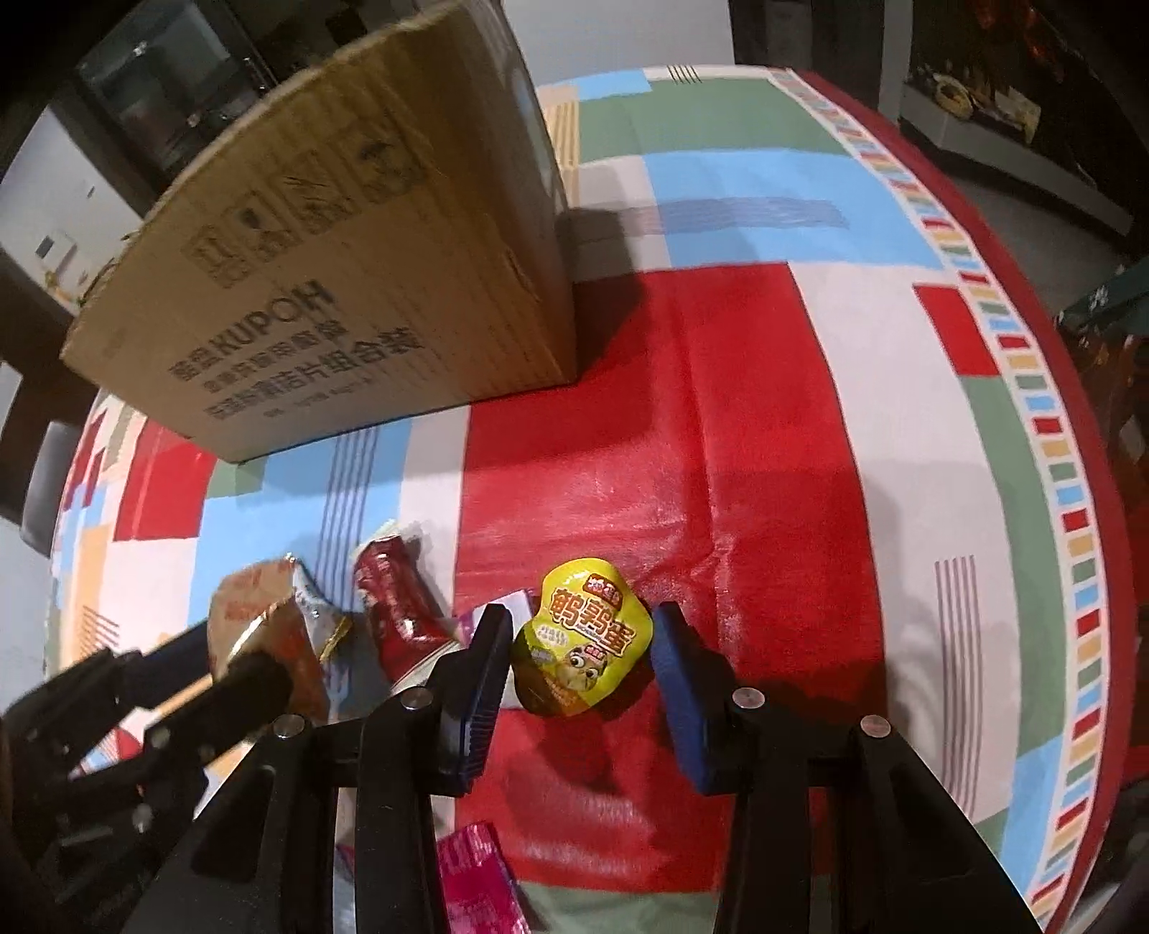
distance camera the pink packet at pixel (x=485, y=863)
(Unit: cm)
Approx. 11.7 centimetres

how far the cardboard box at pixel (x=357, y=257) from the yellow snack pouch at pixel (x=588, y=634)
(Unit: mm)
Approx. 126 millimetres

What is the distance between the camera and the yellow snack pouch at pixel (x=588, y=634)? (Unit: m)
Approx. 0.114 metres

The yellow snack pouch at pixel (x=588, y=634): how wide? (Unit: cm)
Approx. 3.1 centimetres

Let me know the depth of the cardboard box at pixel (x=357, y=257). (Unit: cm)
Approx. 10.3 centimetres

